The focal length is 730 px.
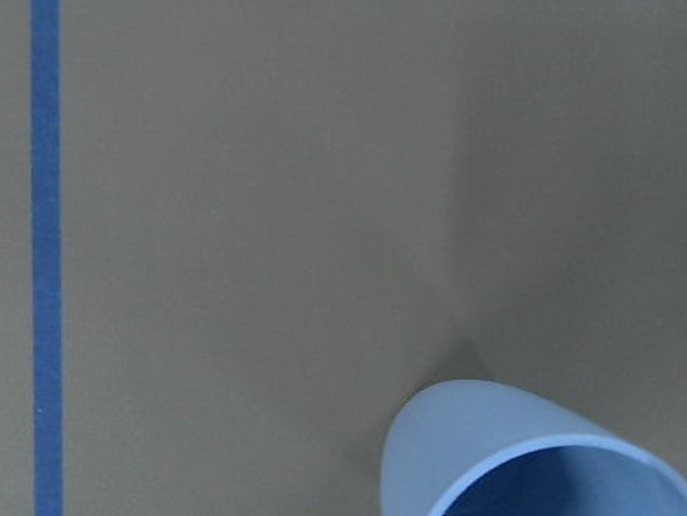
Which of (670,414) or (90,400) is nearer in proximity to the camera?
(90,400)

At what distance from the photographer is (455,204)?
0.27m

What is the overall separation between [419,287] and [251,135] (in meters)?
0.08

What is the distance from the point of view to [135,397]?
267mm

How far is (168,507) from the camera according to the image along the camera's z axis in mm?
271

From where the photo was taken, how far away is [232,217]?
0.26m

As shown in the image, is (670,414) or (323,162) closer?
(323,162)

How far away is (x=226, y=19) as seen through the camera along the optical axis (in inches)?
10.15

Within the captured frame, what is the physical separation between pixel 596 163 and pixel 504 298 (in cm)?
6.2

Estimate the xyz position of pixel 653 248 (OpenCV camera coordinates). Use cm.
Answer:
(11.8, -0.4, 28.1)

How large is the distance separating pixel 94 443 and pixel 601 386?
0.19m

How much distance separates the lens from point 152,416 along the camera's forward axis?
0.880 feet

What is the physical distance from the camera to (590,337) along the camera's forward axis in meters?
0.28

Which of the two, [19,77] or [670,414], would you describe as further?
[670,414]

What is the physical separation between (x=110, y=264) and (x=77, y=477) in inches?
3.12

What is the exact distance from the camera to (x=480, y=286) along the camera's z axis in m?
0.28

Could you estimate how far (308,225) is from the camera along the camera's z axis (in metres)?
0.27

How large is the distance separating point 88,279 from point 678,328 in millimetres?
222

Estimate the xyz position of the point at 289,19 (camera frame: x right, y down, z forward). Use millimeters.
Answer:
(-20, -86, 260)

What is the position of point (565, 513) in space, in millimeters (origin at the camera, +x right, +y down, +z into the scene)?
(76, 88, 256)

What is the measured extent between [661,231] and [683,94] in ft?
0.17
